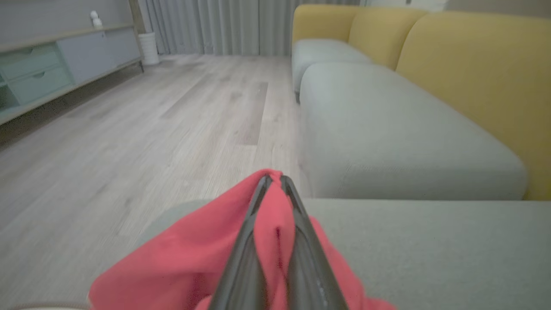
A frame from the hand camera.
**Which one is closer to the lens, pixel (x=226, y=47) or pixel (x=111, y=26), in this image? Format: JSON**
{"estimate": "pixel (x=111, y=26)"}

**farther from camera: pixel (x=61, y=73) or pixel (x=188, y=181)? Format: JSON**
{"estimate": "pixel (x=61, y=73)"}

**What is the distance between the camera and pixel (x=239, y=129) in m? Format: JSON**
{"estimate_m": 1.38}

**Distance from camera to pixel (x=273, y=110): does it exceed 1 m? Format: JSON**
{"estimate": true}

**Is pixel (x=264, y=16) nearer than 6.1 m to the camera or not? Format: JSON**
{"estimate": true}

